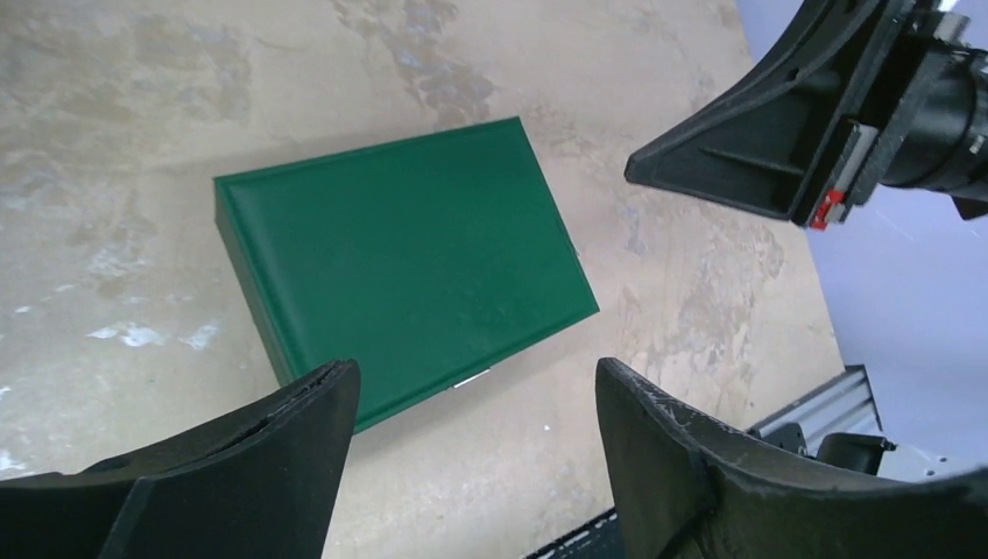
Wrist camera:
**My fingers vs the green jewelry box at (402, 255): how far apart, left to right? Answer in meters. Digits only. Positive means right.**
-0.058

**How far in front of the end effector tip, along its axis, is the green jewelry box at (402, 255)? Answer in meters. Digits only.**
0.156

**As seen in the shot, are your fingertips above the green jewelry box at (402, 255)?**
no

